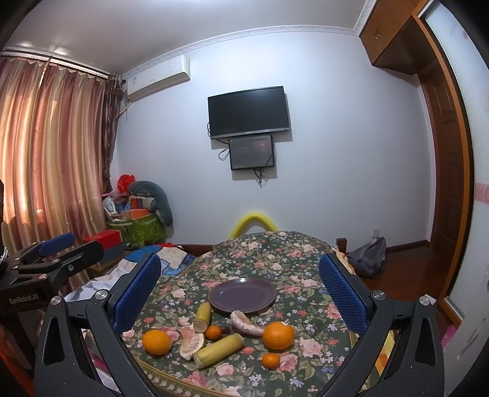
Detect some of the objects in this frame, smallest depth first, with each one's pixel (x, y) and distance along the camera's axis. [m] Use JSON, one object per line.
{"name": "orange fruit", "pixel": [270, 360], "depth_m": 0.247}
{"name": "sugarcane piece", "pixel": [212, 353], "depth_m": 0.268}
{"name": "orange fruit", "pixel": [155, 342], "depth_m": 0.275}
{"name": "orange fruit", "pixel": [279, 335], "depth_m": 0.295}
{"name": "peeled pomelo segment", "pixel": [189, 346], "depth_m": 0.296}
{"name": "orange fruit", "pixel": [213, 333], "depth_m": 0.339}
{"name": "sugarcane piece", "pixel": [201, 322], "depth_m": 0.345}
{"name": "peeled pomelo segment", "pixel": [186, 332], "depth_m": 0.346}
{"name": "peeled pomelo segment", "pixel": [240, 321], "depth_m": 0.362}
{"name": "purple plate", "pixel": [249, 295], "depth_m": 0.515}
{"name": "gray bag", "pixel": [368, 260], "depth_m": 1.219}
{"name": "black television", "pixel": [260, 110], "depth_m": 1.546}
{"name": "white air conditioner", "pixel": [173, 71], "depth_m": 1.569}
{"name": "green storage bag", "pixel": [147, 230], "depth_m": 1.707}

